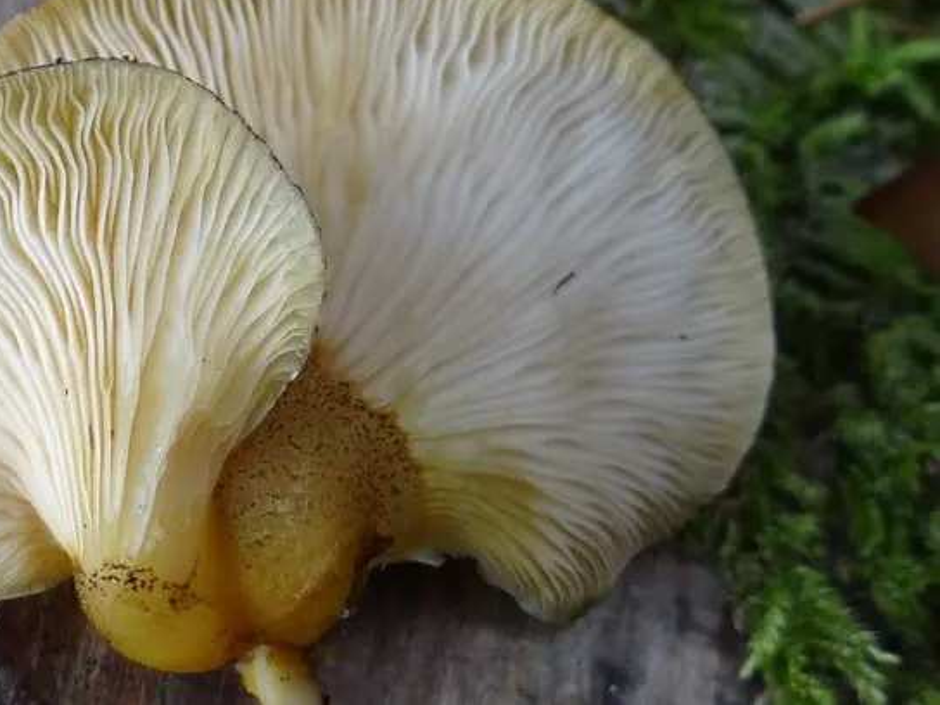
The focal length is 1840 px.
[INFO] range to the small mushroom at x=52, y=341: 14.7 centimetres
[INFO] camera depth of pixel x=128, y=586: 14.9 centimetres
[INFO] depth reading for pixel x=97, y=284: 14.5 centimetres
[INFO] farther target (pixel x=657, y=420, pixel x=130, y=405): Pixel x=657, y=420
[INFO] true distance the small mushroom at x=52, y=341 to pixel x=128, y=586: 2.1 centimetres
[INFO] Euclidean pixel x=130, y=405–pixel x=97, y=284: 1.0 centimetres
